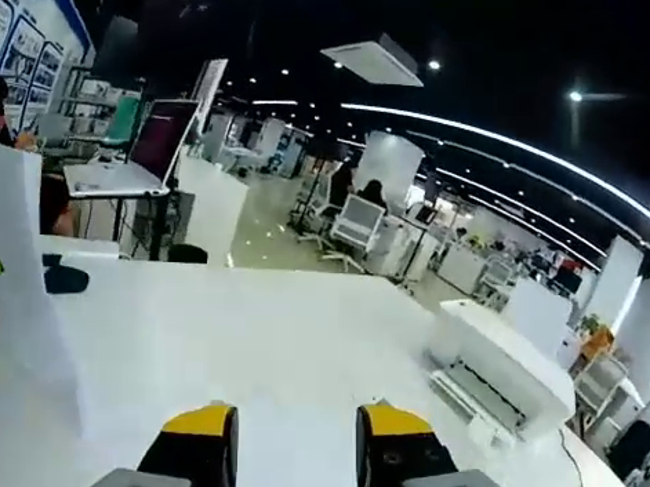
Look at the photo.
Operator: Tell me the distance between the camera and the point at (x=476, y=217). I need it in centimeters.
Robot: 517.8 cm
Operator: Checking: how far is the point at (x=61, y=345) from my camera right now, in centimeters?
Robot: 26.0 cm
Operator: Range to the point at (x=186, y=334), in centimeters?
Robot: 41.9 cm
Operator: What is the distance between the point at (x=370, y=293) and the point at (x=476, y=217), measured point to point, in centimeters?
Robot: 517.1 cm
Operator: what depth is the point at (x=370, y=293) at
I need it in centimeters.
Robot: 92.3 cm
